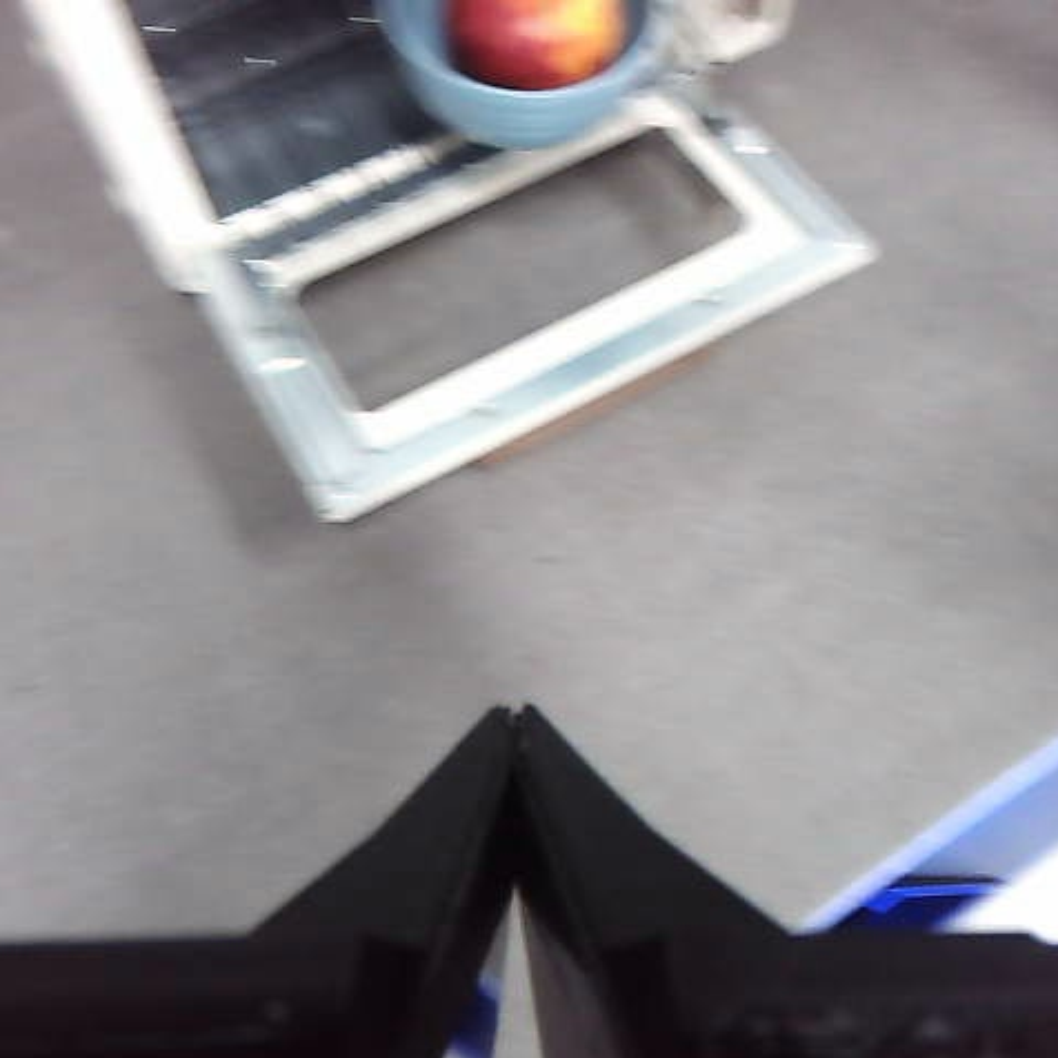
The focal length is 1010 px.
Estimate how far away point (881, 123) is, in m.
0.58
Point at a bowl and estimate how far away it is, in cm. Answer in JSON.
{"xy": [498, 116], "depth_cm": 46.1}
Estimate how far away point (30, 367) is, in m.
0.52
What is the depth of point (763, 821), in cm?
41.3
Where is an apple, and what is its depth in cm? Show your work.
Pixel: (507, 43)
Opposite edges: (452, 44), (621, 44)
Span in the image = 621 - 452 = 169 px
Real span ≈ 8.3 cm
Depth = focal length · real span / span in the image = 1010 · 8.3 / 169 = 49.6 cm
